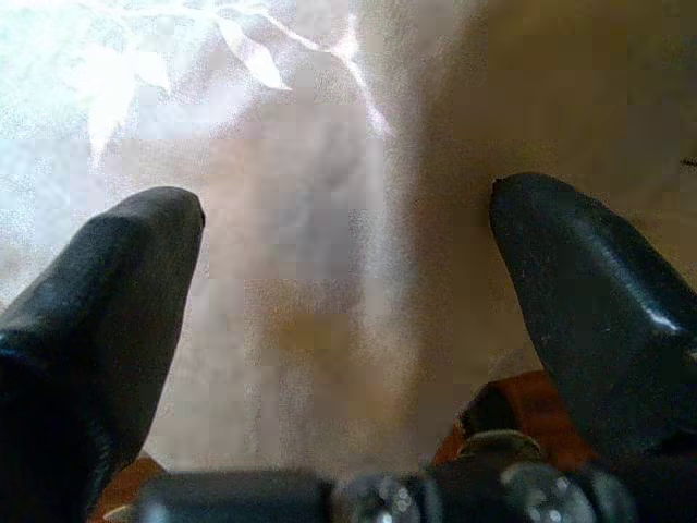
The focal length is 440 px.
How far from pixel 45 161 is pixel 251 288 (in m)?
0.076

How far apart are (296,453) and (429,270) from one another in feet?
0.208

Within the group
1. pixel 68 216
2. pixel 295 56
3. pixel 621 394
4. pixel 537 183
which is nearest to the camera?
pixel 621 394

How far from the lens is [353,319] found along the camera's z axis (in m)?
0.108

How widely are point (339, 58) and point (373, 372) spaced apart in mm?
75

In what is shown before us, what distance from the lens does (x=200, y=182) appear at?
113mm

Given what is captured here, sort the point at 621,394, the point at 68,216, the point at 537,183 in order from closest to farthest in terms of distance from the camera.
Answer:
the point at 621,394 → the point at 537,183 → the point at 68,216

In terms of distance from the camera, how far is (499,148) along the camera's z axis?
9.4 cm

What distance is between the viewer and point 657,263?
61 millimetres

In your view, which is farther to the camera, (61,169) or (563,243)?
(61,169)

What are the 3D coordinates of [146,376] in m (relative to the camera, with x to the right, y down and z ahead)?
(-0.033, 0.020, 0.072)

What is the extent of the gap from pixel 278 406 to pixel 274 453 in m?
0.014

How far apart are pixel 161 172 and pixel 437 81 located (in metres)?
0.074

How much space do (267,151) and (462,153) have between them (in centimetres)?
4.7

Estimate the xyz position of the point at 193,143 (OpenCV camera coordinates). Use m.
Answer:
(-0.039, -0.029, 0.113)

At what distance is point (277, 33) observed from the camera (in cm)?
10.4

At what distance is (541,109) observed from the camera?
9.2 centimetres

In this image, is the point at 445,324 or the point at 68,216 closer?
the point at 445,324

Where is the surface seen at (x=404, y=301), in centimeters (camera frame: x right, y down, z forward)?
(1.4, 1.1, 10.3)

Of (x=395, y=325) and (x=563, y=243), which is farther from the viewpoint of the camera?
(x=395, y=325)

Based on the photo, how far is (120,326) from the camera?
0.203 ft

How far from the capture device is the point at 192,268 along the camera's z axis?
9.5 cm

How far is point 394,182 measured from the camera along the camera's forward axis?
97 mm
